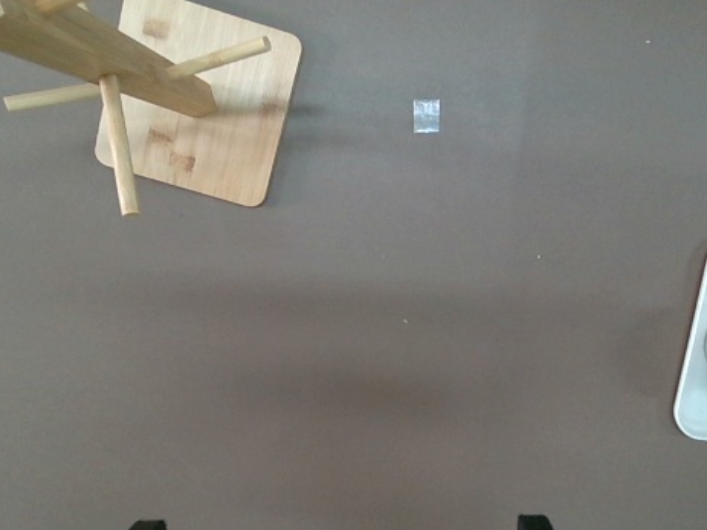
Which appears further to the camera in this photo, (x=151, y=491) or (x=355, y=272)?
(x=151, y=491)

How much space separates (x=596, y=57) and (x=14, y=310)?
24.10 inches

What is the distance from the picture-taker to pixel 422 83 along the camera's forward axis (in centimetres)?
55.9

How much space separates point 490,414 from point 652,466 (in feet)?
0.626

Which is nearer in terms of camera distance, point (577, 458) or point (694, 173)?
point (694, 173)

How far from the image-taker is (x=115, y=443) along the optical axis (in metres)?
0.616

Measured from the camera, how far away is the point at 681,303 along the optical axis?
584mm

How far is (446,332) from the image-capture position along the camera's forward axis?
59.2cm

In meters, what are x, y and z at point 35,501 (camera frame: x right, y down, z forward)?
(-0.338, 0.253, 0.627)

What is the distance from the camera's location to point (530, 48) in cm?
55.3

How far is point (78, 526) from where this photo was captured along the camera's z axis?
0.630 metres

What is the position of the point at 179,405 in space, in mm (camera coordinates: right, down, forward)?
(-179, 145, 608)

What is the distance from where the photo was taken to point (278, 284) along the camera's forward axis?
589 millimetres

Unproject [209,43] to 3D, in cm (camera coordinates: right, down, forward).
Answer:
(-12.8, -19.8, 55.2)

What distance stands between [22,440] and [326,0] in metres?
0.533

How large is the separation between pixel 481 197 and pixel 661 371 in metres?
0.266

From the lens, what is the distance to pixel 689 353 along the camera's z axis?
58.7cm

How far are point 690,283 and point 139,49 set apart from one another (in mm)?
536

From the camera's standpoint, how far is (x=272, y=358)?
59.9 cm

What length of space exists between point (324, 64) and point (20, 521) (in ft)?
1.871
